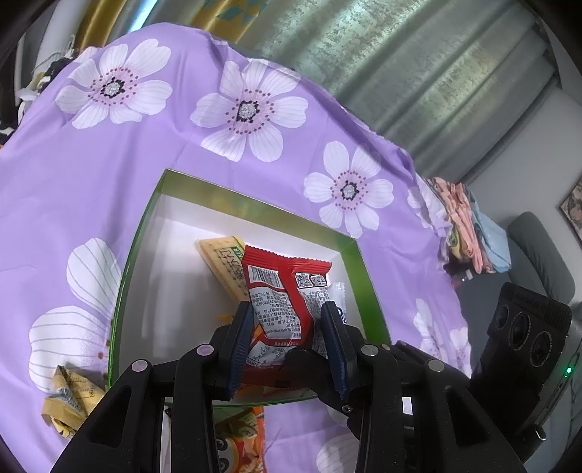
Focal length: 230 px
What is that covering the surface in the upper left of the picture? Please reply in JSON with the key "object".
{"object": "purple cloth with white flowers"}
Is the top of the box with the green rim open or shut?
The top of the box is open.
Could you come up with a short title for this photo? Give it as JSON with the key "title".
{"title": "Gripper Reaching for a Red Packet"}
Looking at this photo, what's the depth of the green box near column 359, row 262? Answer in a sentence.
It's about 0.303 m away.
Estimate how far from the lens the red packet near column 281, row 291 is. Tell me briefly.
Looks like 0.120 m.
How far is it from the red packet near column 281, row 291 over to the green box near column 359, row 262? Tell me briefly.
0.209 m
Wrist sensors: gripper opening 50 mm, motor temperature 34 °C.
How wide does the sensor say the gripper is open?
The sensor says the gripper is open 50 mm.
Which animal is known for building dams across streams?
The beaver
